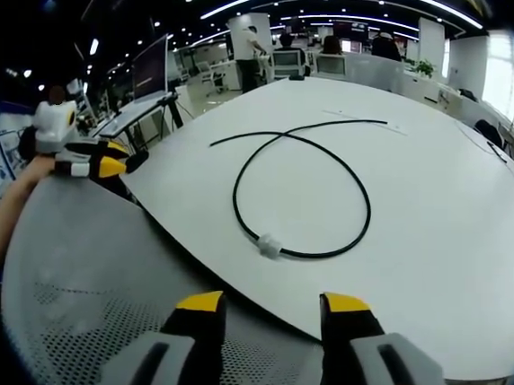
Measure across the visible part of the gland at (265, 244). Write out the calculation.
True size ≈ 3.5 cm
Edges: (258, 239), (279, 255)
Apparent size = sqrt((279 - 258)^2 + (255 - 239)^2) = 26 px
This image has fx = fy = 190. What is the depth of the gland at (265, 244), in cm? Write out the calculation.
Depth = focal length * true size / apparent size = 190 * 3.5 / 26 = 25.6 cm
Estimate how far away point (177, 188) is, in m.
0.373
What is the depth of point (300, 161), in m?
0.382
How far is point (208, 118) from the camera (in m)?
0.626
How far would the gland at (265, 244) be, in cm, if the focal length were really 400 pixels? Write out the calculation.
Depth = focal length * true size / apparent size = 400 * 3.5 / 26 = 53.8 cm
